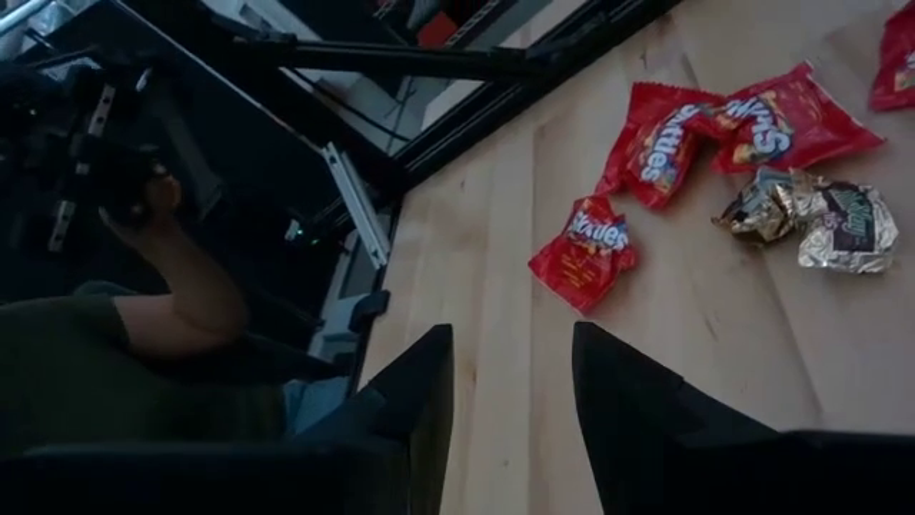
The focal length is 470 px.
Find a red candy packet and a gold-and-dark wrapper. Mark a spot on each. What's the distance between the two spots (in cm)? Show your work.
Red candy packet: at (576, 265), depth ≈ 28.8 cm
Gold-and-dark wrapper: at (758, 216), depth ≈ 21.2 cm
Difference across the image ≈ 6.9 cm
Depth difference = 28.8 − 21.2 = 7.6 cm
Total distance = √(difference across the image² + depth difference²) = √(6.9² + 7.6²) = 10.3 cm
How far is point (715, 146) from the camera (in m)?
0.271
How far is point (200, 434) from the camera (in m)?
0.551
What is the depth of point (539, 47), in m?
0.433
